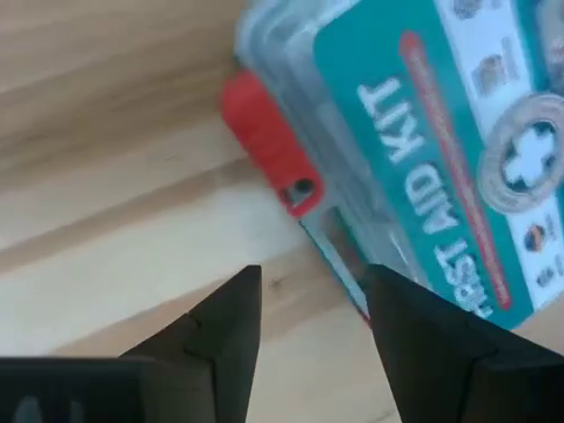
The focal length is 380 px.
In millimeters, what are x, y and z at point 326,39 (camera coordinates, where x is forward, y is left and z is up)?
(86, -10, 39)

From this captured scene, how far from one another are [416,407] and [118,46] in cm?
12.5

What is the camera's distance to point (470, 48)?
9.7 cm

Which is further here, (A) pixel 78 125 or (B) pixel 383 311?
(A) pixel 78 125

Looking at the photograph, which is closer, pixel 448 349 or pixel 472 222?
pixel 448 349

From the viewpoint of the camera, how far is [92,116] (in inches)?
4.75

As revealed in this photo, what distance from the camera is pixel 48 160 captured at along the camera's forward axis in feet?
0.398

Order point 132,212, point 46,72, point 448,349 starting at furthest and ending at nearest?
point 132,212 > point 46,72 > point 448,349

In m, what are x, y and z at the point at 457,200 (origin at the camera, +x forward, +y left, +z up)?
(0.112, -0.052, 0.003)

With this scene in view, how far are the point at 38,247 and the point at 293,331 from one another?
0.365 ft

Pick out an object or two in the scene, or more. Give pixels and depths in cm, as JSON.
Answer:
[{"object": "red latch", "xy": [272, 140], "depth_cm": 10.6}]

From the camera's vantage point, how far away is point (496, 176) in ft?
0.376

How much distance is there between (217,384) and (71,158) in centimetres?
9.7

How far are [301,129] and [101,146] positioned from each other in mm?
68

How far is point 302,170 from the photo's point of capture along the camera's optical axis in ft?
0.362

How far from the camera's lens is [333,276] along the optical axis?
17.3 cm

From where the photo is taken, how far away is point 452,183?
0.359ft

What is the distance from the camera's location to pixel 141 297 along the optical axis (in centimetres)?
14.9
